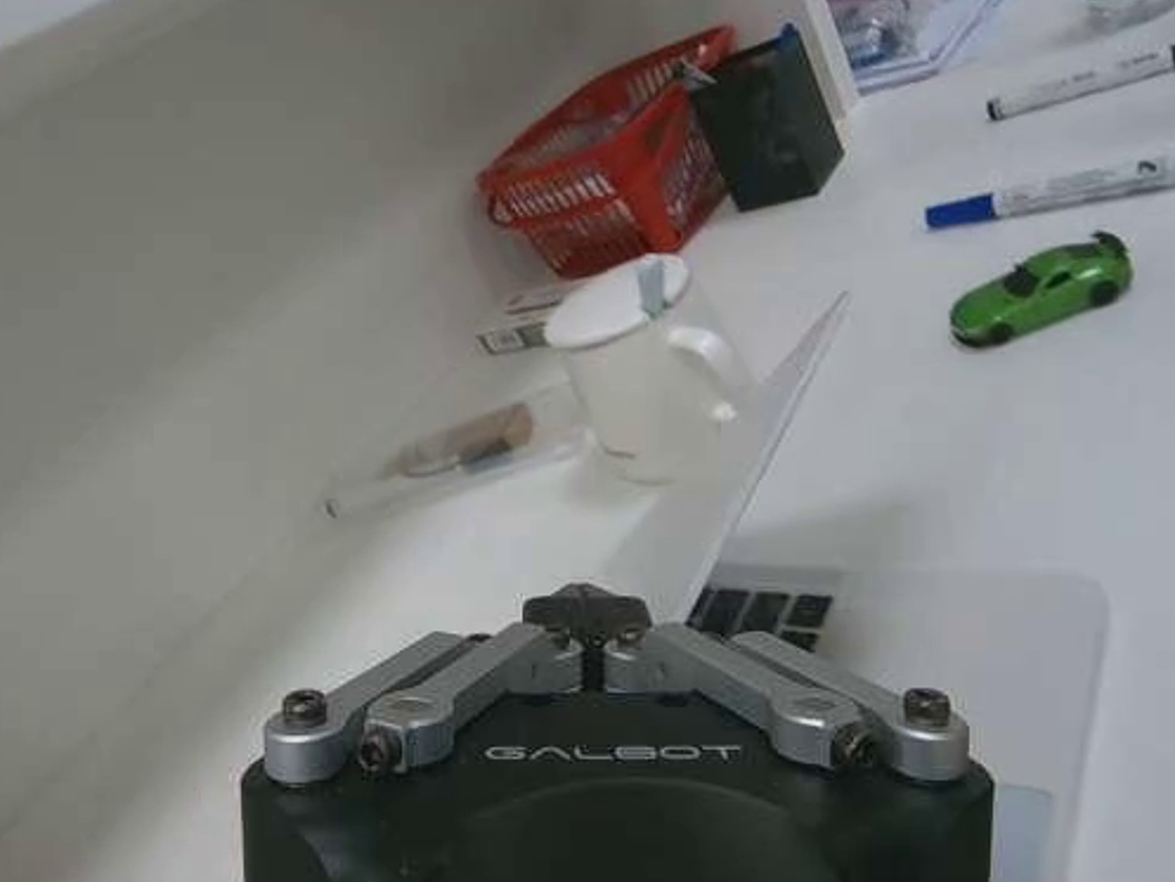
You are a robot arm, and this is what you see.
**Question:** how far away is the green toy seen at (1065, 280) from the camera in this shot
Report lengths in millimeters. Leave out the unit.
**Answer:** 438

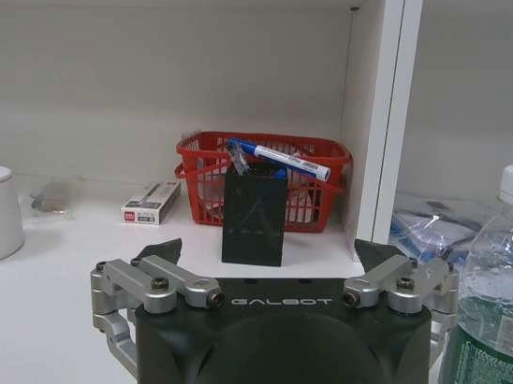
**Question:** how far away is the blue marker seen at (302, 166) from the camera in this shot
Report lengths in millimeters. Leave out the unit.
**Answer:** 437

